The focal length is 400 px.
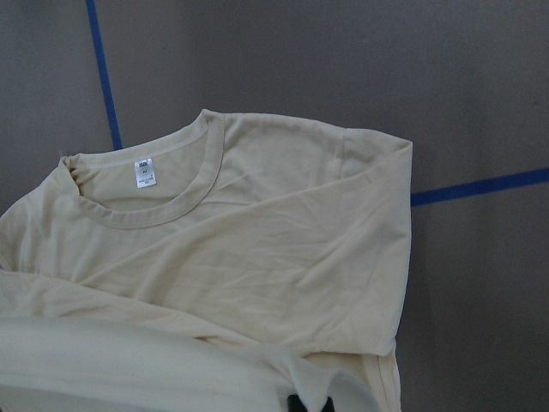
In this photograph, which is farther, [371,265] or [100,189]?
[100,189]

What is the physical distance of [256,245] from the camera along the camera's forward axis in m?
0.350

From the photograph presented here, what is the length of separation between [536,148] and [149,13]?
356mm

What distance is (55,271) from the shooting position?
423 millimetres

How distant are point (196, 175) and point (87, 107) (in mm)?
148

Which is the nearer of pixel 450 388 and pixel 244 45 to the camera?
pixel 450 388

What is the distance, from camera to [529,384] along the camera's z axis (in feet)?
0.966

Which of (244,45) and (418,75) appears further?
(244,45)

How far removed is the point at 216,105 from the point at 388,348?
25.8 cm

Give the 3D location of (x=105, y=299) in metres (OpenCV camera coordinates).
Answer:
(-0.173, 0.096, 0.402)

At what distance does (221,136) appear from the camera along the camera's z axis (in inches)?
14.13

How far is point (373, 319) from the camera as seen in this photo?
0.325 metres

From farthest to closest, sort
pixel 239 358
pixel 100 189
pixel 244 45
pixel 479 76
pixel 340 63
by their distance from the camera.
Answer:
pixel 100 189, pixel 244 45, pixel 340 63, pixel 479 76, pixel 239 358

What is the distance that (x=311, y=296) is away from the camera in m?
0.340

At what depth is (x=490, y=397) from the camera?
0.303 meters

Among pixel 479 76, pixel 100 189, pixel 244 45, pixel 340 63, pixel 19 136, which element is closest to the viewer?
pixel 479 76

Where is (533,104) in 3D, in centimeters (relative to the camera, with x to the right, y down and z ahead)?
(18.8, -7.3, 28.8)

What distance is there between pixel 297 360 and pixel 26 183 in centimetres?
39.0

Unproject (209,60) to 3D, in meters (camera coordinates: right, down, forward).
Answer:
(-0.060, -0.132, 0.364)

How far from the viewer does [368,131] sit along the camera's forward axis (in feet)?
1.032

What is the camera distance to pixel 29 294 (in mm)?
433

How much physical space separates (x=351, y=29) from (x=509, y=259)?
0.218 m

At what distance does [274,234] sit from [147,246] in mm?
132
